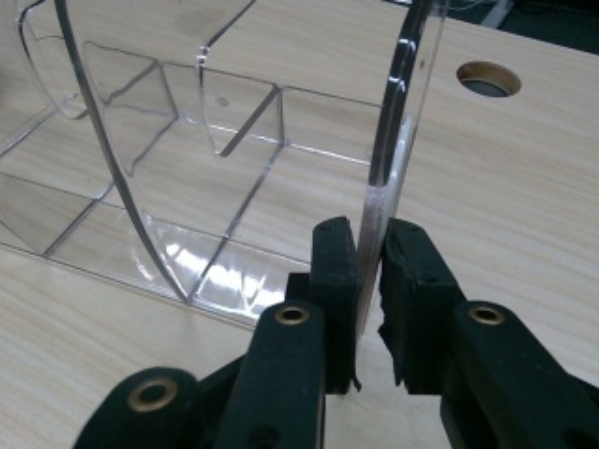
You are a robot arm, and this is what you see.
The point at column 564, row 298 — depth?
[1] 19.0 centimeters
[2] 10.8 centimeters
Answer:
[1]
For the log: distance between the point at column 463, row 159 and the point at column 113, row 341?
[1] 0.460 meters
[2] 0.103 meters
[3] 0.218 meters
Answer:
[3]
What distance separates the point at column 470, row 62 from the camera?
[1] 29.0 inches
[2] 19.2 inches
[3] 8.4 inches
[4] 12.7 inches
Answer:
[4]
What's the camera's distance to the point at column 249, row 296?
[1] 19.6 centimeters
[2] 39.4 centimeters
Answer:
[1]
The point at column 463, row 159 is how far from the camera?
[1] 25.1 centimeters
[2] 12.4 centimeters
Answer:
[1]
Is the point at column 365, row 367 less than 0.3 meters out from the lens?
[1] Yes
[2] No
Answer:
[1]
